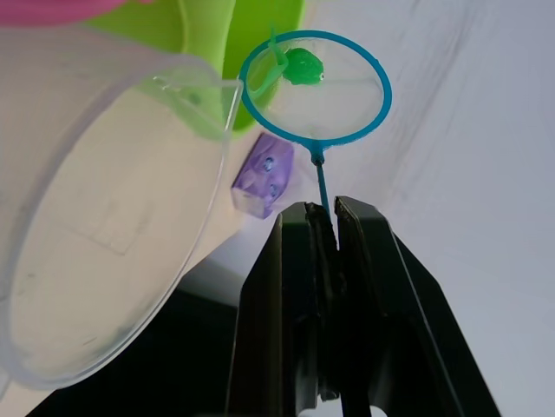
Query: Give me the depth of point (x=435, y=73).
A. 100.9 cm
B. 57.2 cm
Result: B
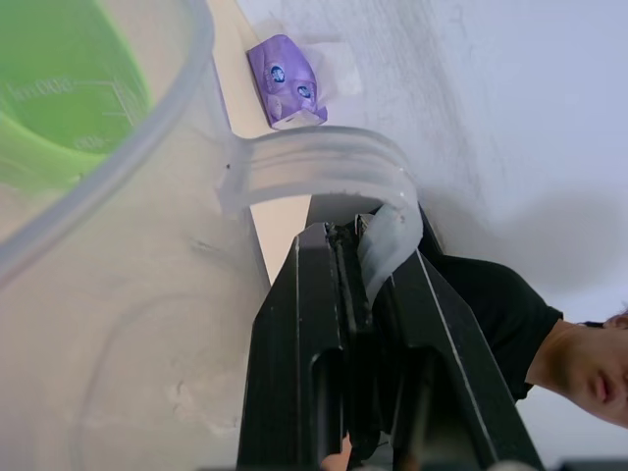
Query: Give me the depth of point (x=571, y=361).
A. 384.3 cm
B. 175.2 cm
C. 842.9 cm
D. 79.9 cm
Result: D
